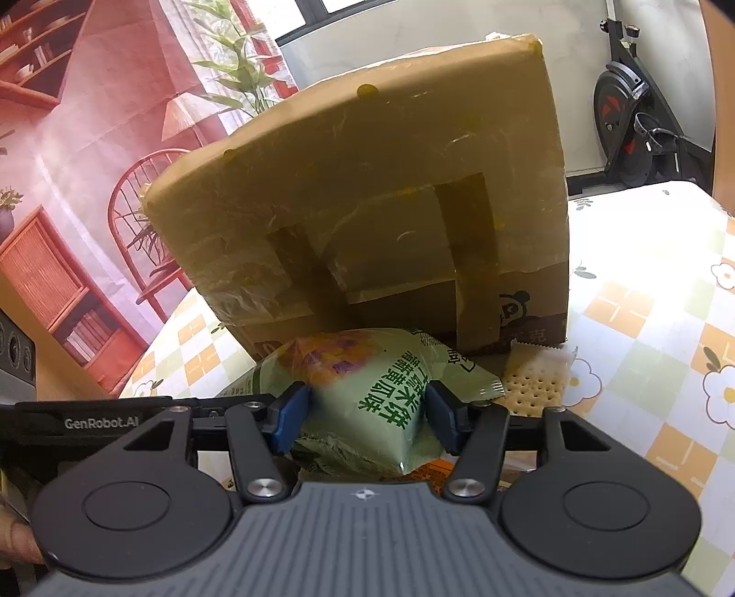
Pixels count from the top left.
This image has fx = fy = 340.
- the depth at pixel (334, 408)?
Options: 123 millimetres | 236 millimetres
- 123 millimetres
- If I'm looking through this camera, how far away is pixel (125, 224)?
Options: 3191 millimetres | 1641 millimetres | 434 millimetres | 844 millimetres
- 844 millimetres
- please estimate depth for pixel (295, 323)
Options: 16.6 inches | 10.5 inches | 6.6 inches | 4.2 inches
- 10.5 inches
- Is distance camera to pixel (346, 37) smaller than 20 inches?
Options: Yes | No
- No
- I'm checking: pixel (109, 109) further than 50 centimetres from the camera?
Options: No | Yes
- Yes
